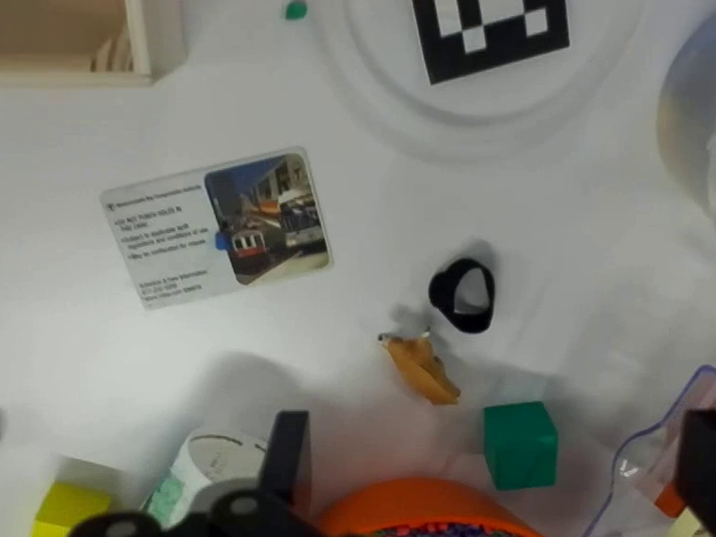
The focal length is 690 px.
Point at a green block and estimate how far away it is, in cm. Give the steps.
Pixel: (520, 430)
Edges: (516, 403), (525, 487)
Span in the image = √((525 - 516)² + (487 - 403)²) = 84 px
Physical span ≈ 4.0 cm
Depth = focal length · physical span / span in the image = 690 · 4.0 / 84 = 32.9 cm
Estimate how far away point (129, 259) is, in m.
0.296
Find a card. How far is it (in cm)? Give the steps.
Pixel: (219, 233)
Edges: (121, 252), (319, 207)
Span in the image = √((319 - 121)² + (252 - 207)²) = 203 px
Physical span ≈ 8.7 cm
Depth = focal length · physical span / span in the image = 690 · 8.7 / 203 = 29.6 cm
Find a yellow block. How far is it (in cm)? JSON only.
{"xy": [73, 503], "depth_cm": 34.1}
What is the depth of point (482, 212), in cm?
29.4
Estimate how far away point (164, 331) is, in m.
0.313
